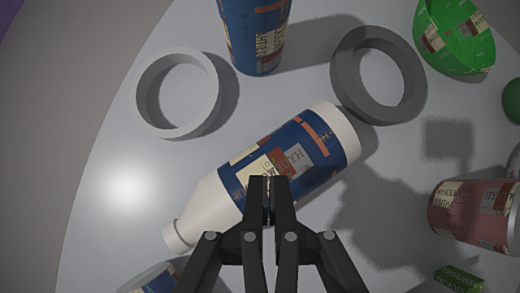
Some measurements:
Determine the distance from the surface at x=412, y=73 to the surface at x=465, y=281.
23.5 cm
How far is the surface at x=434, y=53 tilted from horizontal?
75°
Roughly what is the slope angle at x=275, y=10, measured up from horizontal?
90°
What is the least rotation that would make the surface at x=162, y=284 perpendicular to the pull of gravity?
60°
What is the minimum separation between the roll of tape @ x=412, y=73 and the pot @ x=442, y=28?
1.8 cm
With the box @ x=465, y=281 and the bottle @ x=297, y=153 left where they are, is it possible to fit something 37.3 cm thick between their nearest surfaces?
no
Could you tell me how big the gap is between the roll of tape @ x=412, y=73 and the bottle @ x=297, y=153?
3.1 cm
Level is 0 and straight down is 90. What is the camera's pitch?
84°
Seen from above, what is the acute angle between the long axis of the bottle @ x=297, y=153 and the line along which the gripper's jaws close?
34°
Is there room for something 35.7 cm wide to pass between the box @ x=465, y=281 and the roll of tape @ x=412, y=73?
no
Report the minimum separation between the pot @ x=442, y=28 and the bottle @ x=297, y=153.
14.9 cm
